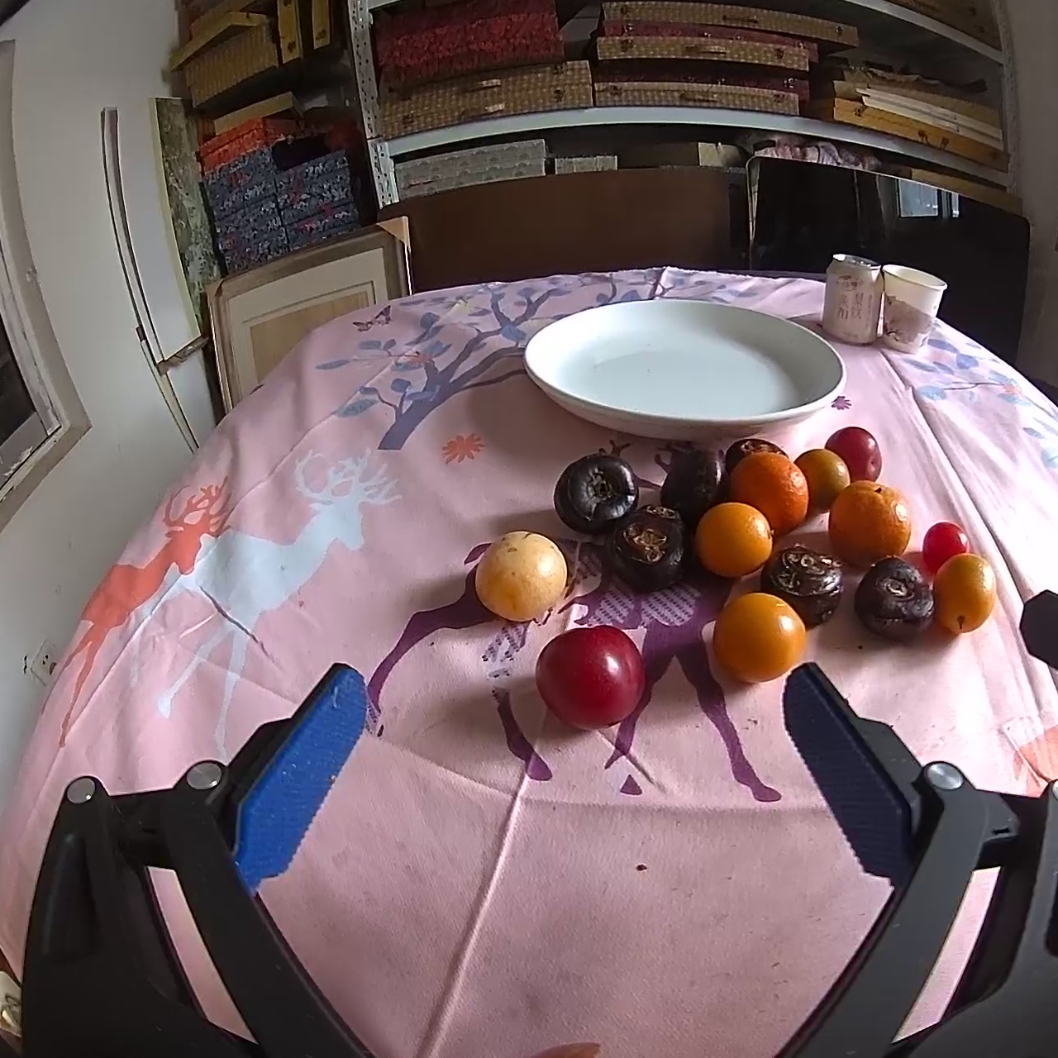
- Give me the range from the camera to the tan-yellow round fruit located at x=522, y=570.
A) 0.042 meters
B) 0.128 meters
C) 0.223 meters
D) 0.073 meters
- C) 0.223 meters
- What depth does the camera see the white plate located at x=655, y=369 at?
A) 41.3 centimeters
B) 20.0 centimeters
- A) 41.3 centimeters
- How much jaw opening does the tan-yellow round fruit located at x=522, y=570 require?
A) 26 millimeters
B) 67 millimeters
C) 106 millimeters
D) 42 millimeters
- D) 42 millimeters
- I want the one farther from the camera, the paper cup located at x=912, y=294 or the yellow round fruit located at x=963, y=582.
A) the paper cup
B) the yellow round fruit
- A) the paper cup
